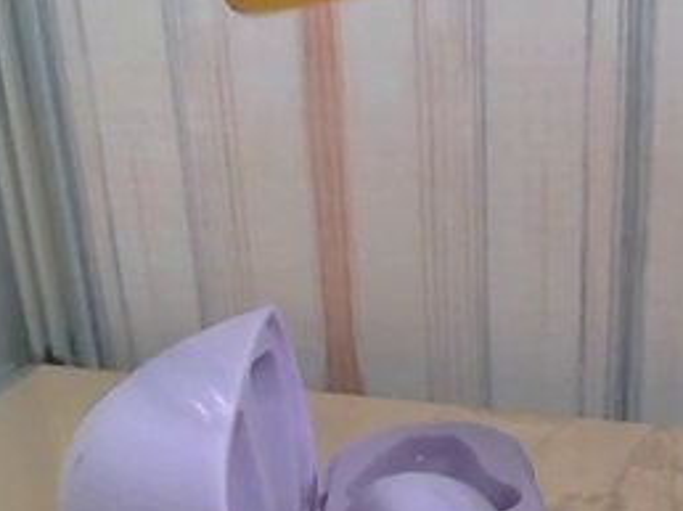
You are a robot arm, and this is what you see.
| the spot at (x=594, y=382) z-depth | 764 millimetres |
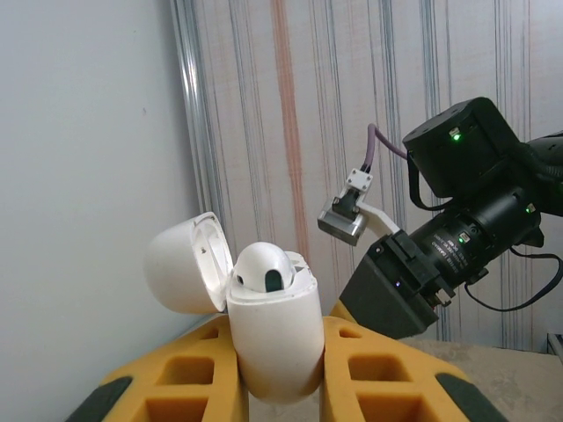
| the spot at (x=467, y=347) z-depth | 617 millimetres |
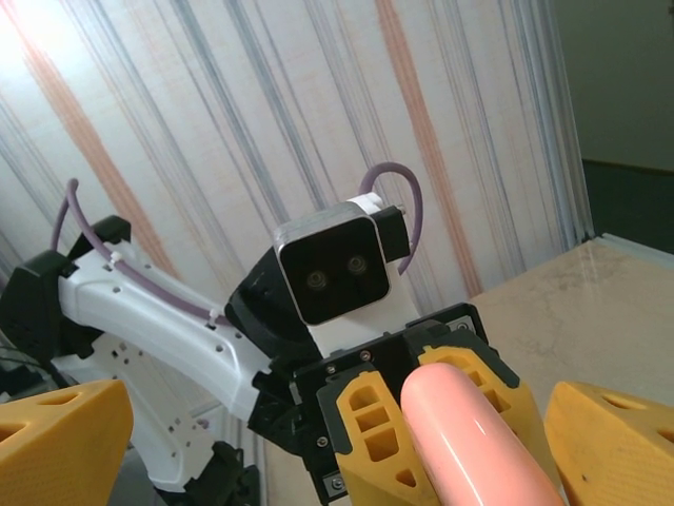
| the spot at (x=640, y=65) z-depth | 2317 millimetres |
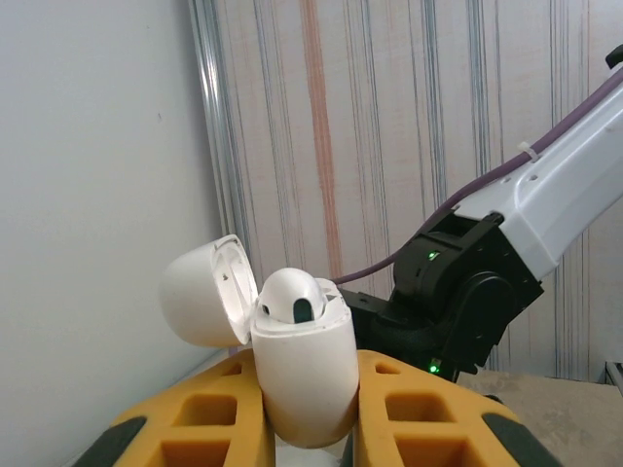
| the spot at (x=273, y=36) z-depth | 792 millimetres |
